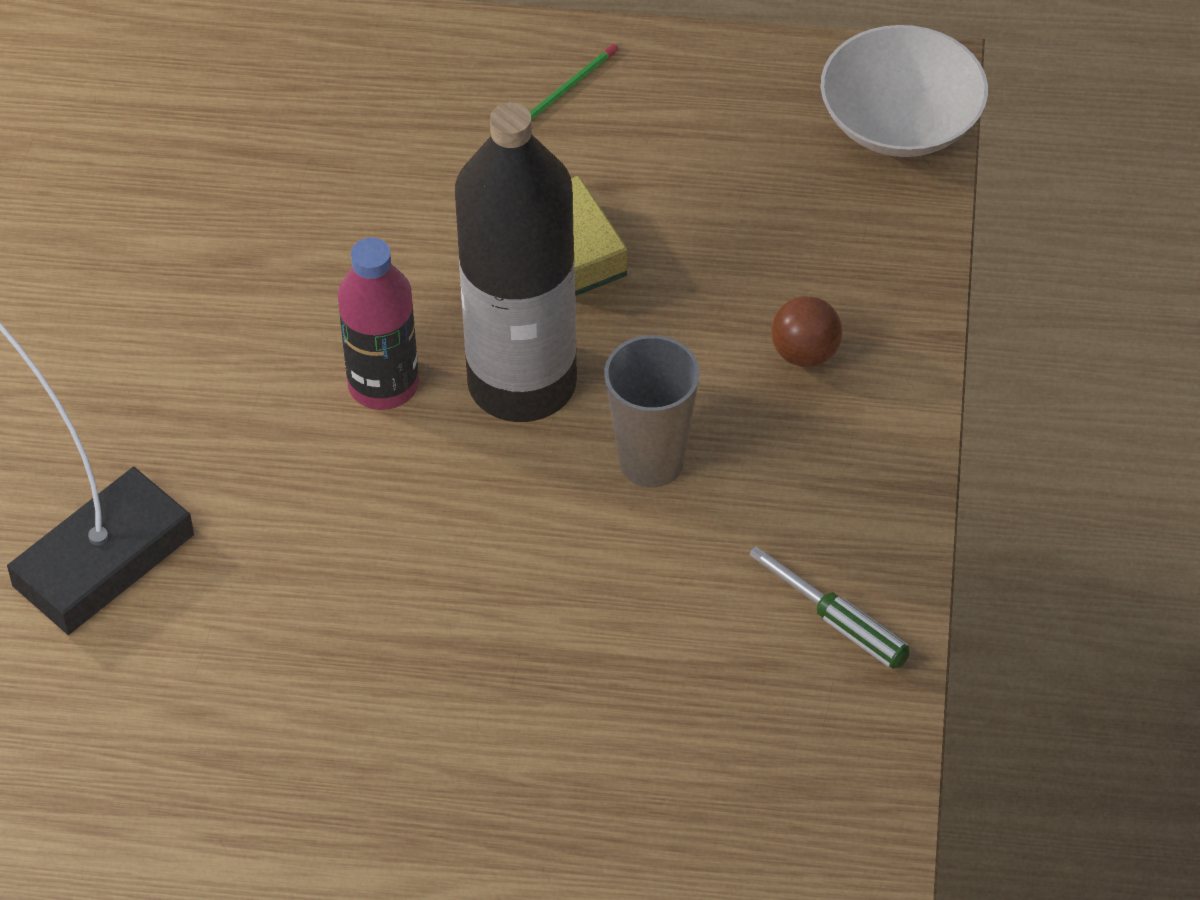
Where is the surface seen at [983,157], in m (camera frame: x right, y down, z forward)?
(0.461, -0.352, 4.103)

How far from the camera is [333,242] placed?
110.92 inches

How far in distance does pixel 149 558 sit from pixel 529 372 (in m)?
0.326

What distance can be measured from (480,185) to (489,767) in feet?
1.408

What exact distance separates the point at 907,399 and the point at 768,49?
0.392 m

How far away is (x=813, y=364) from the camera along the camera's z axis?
8.900 ft

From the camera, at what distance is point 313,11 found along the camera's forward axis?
2.972 m

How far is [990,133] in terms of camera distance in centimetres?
412.6

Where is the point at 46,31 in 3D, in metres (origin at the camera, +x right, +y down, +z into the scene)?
(-0.480, -0.363, 2.961)

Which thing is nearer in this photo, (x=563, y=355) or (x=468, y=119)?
(x=563, y=355)

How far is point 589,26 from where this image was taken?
295.9 cm

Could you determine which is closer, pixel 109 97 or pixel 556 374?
pixel 556 374

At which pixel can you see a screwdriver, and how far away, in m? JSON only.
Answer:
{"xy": [843, 616], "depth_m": 2.570}

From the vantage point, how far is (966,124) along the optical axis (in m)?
2.854

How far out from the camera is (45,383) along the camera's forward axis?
101.73 inches

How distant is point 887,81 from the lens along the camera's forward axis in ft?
9.542

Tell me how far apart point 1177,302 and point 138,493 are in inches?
66.96
